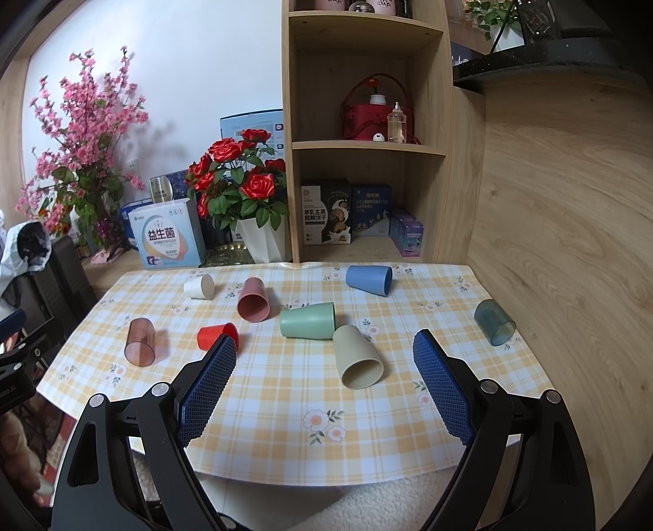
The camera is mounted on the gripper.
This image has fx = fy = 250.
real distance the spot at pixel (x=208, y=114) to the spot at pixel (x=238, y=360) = 93.4 centimetres
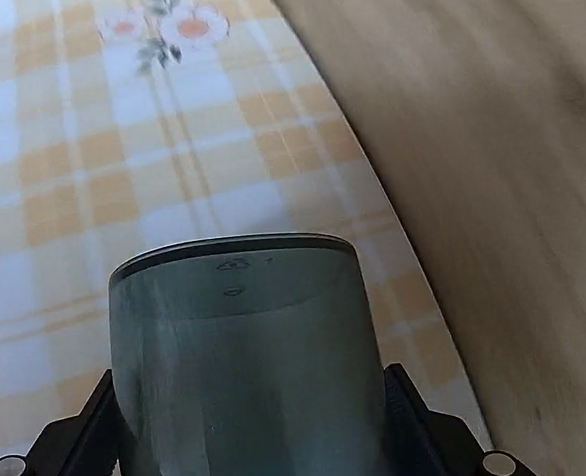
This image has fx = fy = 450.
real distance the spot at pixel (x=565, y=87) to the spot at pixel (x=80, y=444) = 13.9 centimetres
